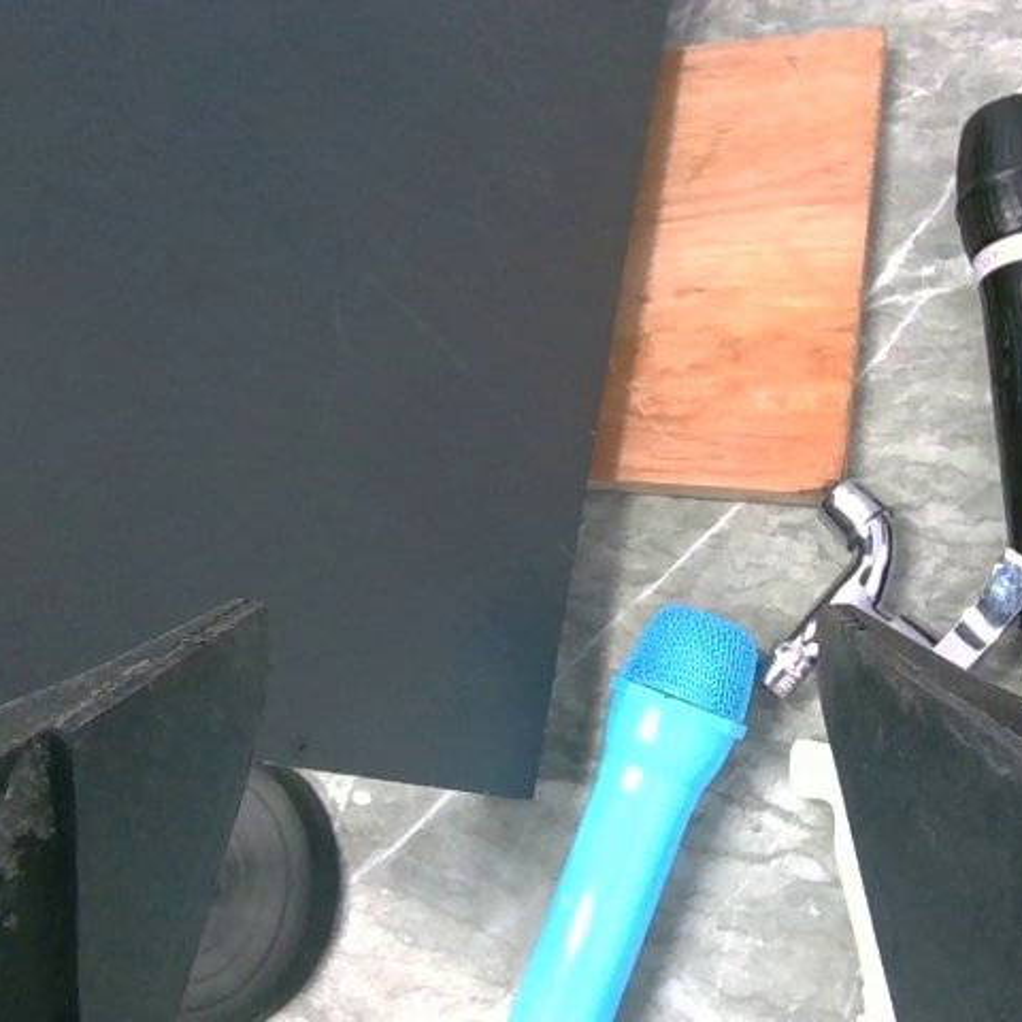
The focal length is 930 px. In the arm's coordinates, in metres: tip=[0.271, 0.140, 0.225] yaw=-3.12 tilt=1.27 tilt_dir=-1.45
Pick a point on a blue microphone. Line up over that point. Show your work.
Blue microphone: pixel (686, 676)
Going straight down, the gripper lands at: (731, 755)
Gap right in the image ~ -0.010 m
Gap up in the image ~ 0.024 m
Image right, in the arm's axes = (cos(yaw), sin(yaw)) = (cos(-3.12), sin(-3.12)) = (-1.000, -0.022)
Image up, in the arm's axes = (-sin(yaw), cos(yaw)) = (0.022, -1.000)
Move = gap right * image right + gap up * image up = -0.010 * (-1.000, -0.022) + 0.024 * (0.022, -1.000) = (0.011, -0.024) m
Target = tip + move = (0.271, 0.140) + (0.011, -0.024) = (0.282, 0.116) m
Distance to move = sqrt(0.011**2 + (-0.024)**2) = 0.026 m
Lined up before moving (within 0.02 m)? 0.026 >= 0.02, so no
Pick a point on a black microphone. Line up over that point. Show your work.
Black microphone: pixel (1018, 207)
Going straight down, the gripper lands at: (731, 755)
Gap right in the image ~ 0.120 m
Gap up in the image ~ 0.187 m
Image right, in the arm's axes = (cos(yaw), sin(yaw)) = (cos(-3.12), sin(-3.12)) = (-1.000, -0.022)
Image up, in the arm's axes = (-sin(yaw), cos(yaw)) = (0.022, -1.000)
Move = gap right * image right + gap up * image up = 0.120 * (-1.000, -0.022) + 0.187 * (0.022, -1.000) = (-0.116, -0.190) m
Target = tip + move = (0.271, 0.140) + (-0.116, -0.190) = (0.155, -0.050) m
Distance to move = sqrt((-0.116)**2 + (-0.190)**2) = 0.223 m
Lined up before moving (within 0.02 m)? 0.223 >= 0.02, so no
